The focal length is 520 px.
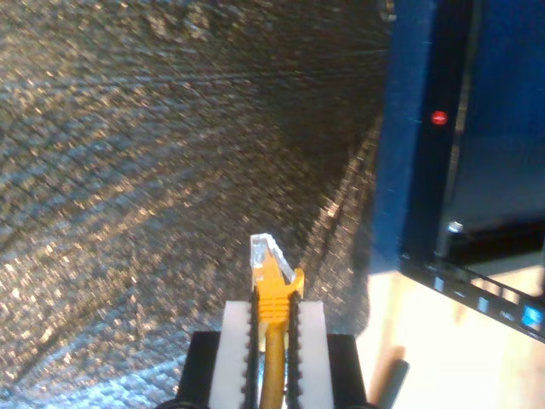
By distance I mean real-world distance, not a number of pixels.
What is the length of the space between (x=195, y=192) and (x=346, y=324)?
0.173 m

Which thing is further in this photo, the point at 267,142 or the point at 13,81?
the point at 267,142

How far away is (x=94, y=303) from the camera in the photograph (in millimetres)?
300

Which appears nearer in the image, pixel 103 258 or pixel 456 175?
pixel 103 258

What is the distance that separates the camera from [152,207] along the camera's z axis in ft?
0.999

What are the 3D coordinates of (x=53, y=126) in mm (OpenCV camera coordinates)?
(-116, -39, 268)

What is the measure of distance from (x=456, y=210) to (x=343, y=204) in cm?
16.1

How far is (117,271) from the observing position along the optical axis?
30.2cm

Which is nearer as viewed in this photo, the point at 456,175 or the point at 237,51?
the point at 237,51

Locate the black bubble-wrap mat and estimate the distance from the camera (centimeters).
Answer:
(128, 169), 29.2 centimeters

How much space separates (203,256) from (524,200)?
364mm

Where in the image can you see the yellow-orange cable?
[273, 358]

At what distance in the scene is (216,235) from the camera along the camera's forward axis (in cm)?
33.1

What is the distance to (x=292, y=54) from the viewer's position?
1.076 feet

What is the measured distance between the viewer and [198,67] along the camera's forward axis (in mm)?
299

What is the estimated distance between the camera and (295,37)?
0.326 m

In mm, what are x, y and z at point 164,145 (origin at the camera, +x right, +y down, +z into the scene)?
(-66, -33, 300)

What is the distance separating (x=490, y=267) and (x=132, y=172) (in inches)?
14.87

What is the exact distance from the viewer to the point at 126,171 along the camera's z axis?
0.292 m
